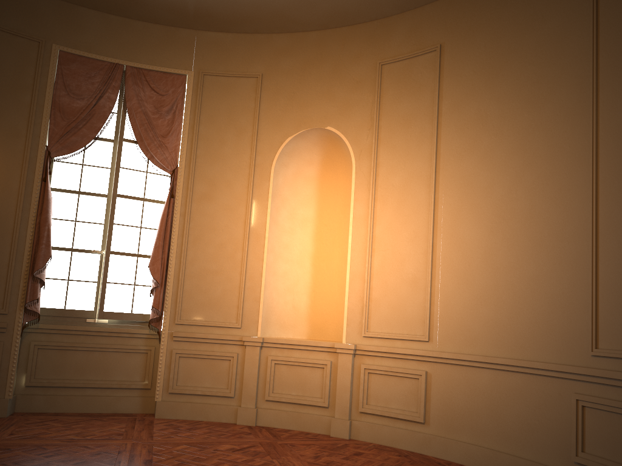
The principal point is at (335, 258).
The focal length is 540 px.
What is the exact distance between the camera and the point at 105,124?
5750 millimetres

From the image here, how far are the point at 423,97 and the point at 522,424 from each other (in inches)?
121

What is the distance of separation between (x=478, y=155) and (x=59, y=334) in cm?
453

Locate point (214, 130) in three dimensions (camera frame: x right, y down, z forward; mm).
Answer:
(-1344, -1404, 5944)

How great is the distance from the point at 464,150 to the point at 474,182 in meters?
0.33

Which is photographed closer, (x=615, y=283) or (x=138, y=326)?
(x=615, y=283)

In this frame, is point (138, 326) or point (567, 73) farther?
point (138, 326)

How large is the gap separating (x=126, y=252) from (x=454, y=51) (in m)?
3.92

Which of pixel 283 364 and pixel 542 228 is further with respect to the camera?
pixel 283 364

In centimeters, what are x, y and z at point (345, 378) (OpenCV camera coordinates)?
(10, 117, 519)

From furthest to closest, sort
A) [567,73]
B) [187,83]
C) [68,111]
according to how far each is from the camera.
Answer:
[187,83] → [68,111] → [567,73]

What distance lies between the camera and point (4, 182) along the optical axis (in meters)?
5.26

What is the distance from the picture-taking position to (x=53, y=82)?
5548mm

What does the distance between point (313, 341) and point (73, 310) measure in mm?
2534

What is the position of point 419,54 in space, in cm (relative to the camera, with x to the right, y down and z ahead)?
(82, -199, 529)

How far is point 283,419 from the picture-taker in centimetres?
540

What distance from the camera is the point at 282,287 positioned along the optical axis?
233 inches

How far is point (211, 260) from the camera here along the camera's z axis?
5767 millimetres

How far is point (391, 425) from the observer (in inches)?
194

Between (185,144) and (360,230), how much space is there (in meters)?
2.18

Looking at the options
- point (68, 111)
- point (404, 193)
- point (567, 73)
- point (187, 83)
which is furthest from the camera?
point (187, 83)

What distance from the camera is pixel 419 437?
4.70 metres

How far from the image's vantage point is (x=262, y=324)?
5639mm
